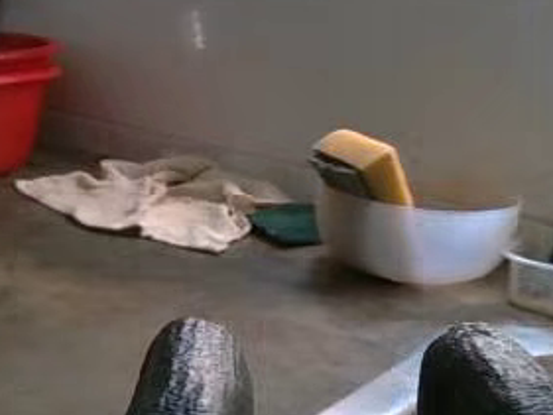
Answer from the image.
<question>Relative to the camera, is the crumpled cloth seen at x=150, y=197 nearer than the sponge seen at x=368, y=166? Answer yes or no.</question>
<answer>No.</answer>
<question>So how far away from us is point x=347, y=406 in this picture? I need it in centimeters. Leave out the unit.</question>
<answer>34.4</answer>
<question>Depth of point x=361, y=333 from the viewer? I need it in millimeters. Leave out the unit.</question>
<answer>425</answer>
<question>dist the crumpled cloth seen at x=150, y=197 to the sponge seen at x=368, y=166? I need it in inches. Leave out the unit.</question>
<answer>8.9</answer>
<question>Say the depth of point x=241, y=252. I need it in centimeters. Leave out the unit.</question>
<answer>54.4</answer>
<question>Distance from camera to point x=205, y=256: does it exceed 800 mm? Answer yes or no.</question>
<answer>No.</answer>
